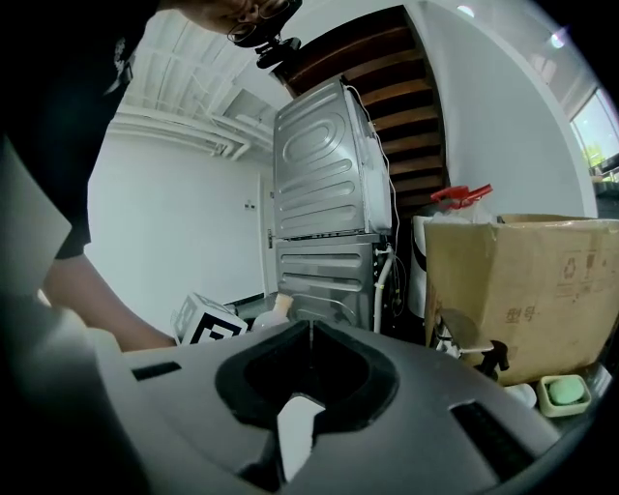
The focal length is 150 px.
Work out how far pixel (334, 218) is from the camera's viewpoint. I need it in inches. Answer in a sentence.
From where the picture was taken, pixel (334, 218) is about 21.8 in away.
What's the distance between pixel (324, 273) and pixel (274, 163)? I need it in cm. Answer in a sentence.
Pixel (324, 273) and pixel (274, 163) sit about 64.8 cm from each other.
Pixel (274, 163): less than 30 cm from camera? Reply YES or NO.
NO
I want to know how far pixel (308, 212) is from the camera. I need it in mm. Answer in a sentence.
The range from the camera to pixel (308, 212) is 624 mm.
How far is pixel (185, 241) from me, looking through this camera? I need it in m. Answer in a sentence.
Seen from the camera, pixel (185, 241) lies at a depth of 1.453 m.
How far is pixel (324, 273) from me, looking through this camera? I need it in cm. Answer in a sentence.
The camera sees pixel (324, 273) at a depth of 59.4 cm.
